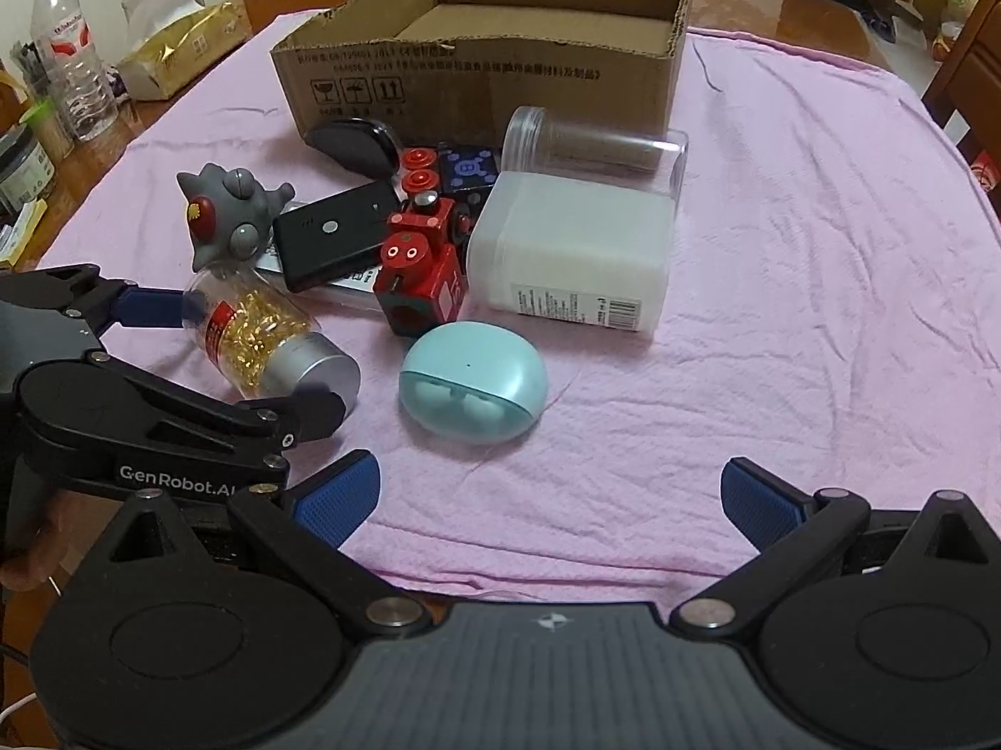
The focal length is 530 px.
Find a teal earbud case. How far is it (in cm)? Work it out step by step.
Location: (474, 389)
Edge pixels: (401, 367), (546, 397)
Apparent size = sqrt((546 - 401)^2 + (397 - 367)^2) = 148 px
Physical size: about 5.7 cm
Depth = focal length * physical size / apparent size = 530 * 5.7 / 148 = 20.4 cm
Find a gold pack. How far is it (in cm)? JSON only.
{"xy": [178, 47], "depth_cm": 38.8}
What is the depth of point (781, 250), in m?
0.26
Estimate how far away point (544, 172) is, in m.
0.25
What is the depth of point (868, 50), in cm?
44.6
